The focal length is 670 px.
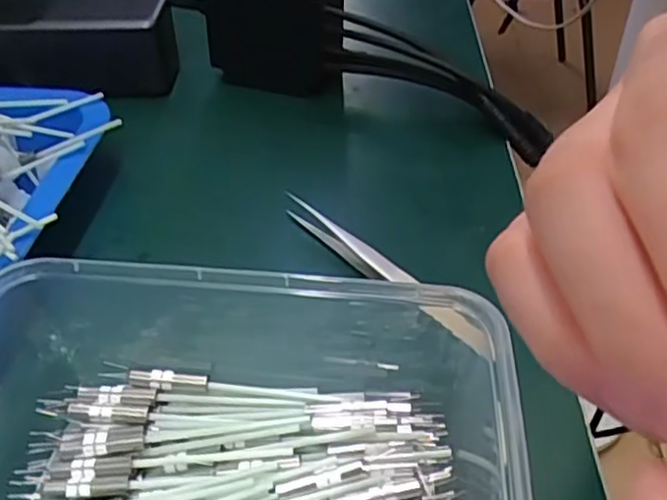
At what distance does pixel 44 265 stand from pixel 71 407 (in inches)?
2.02

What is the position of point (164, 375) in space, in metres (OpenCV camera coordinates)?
(-0.060, 0.045, 0.237)

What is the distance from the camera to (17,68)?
1.376 feet

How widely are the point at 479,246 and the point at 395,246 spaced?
0.041 meters

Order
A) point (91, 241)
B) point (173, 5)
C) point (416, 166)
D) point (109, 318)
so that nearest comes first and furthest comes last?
point (109, 318), point (91, 241), point (416, 166), point (173, 5)

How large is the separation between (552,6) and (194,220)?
1.734m

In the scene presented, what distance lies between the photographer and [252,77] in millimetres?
438

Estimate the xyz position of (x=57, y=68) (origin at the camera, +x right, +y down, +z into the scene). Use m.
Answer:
(-0.176, -0.116, 0.422)

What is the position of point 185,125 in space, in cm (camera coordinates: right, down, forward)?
(-9.4, -7.9, 42.0)

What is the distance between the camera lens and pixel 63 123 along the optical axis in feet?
1.163

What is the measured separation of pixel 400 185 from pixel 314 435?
0.183 metres

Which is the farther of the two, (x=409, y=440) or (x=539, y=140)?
(x=539, y=140)

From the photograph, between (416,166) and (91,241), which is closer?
(91,241)

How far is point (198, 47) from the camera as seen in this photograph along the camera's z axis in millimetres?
448

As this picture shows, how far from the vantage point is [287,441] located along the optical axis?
22.2 cm

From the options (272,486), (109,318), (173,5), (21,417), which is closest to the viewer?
(272,486)

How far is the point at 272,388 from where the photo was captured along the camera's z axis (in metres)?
0.236

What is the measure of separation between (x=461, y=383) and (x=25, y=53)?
34.1cm

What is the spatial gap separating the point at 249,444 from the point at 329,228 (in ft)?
0.409

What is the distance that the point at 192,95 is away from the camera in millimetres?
444

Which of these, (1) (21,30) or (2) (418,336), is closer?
(2) (418,336)

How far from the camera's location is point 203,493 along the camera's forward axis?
213mm

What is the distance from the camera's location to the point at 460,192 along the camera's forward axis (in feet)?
1.209
